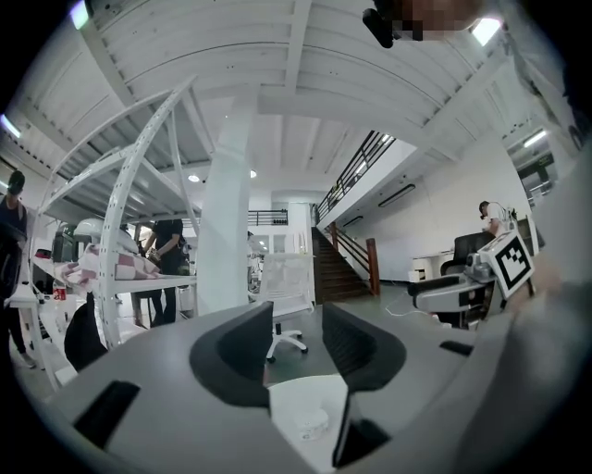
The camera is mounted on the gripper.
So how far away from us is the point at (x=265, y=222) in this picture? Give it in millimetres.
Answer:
5985 millimetres
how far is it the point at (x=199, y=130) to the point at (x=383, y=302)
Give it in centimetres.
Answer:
317.1 centimetres
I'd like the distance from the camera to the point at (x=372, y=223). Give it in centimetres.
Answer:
426.7 centimetres
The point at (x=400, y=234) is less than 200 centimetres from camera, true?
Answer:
no
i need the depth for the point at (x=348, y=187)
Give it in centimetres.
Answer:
394.2 centimetres
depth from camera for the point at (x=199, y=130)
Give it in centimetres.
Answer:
60.8 centimetres
